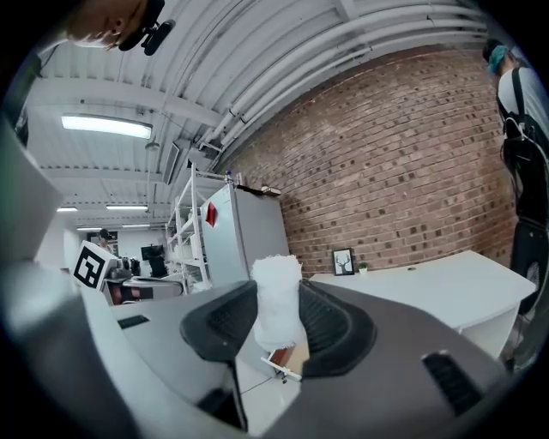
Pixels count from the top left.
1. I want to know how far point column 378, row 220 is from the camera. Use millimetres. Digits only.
779
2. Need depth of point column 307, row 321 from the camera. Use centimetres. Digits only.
9.1
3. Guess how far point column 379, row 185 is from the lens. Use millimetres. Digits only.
766
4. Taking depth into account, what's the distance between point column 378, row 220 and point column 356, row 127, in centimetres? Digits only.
75.4
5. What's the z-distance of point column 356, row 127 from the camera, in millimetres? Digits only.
824
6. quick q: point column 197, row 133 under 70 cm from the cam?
No
